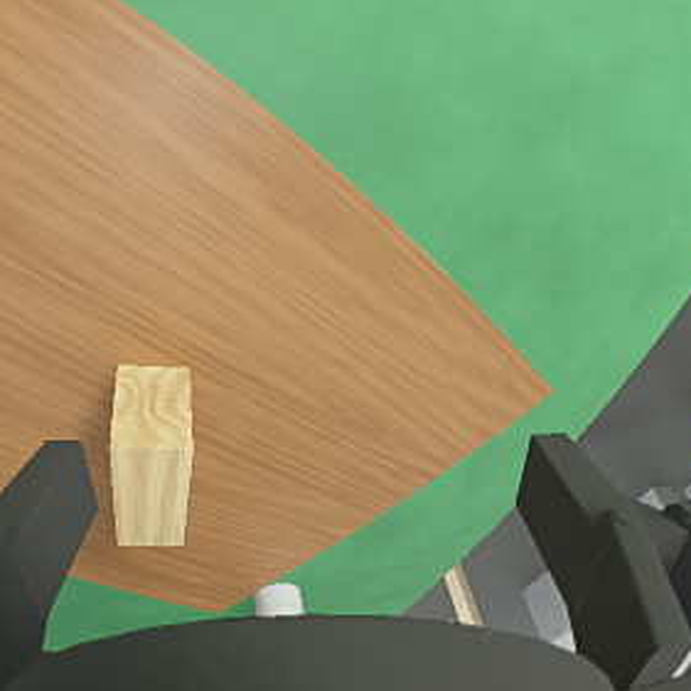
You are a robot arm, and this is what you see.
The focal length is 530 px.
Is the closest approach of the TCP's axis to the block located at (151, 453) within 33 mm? no
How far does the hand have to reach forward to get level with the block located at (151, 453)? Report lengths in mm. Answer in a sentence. Only counting the approach direction, the block located at (151, 453) is forward of the fingertip plane by 88 mm.
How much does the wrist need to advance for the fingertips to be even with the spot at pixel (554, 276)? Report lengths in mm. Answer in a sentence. The fingertips would draw level with the spot at pixel (554, 276) after a forward move of 159 mm.
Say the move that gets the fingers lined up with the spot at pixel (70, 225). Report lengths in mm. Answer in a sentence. The lateral and vertical move bringing the gripper in line with the spot at pixel (70, 225) is 92 mm left and 40 mm up.
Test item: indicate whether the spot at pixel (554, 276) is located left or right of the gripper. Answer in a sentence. Relative to the gripper, the spot at pixel (554, 276) is on the right.
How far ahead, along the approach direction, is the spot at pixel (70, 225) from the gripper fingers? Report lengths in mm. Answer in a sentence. Measured along the approach axis, the fingertips are short of the spot at pixel (70, 225) by 106 mm.
